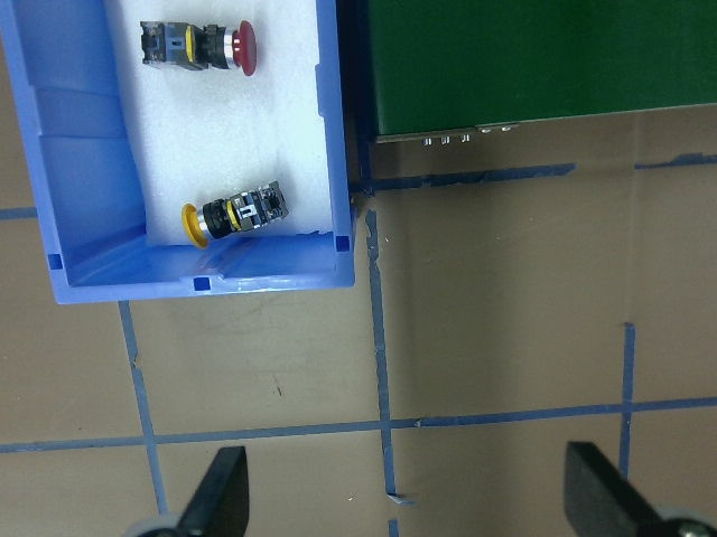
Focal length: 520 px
Only counting the approach direction, the red cap at 242,38 is forward of the fingertip plane by 245 mm.
Relative to where the jaws point in the wrist view, the red cap at 242,38 is 205 mm up.
Lining my fingers up with the red cap at 242,38 takes a sideways move of 101 mm to the left.
